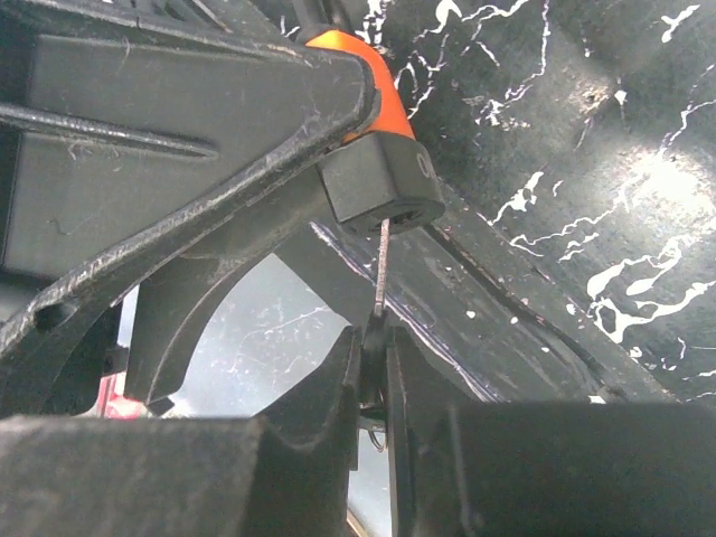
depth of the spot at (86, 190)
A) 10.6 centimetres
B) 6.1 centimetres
A)
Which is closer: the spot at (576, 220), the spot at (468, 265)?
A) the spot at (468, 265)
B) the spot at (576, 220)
B)
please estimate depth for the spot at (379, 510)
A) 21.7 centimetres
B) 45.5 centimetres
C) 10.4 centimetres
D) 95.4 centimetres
B)
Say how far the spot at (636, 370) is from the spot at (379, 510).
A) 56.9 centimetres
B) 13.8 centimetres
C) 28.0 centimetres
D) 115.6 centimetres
C)
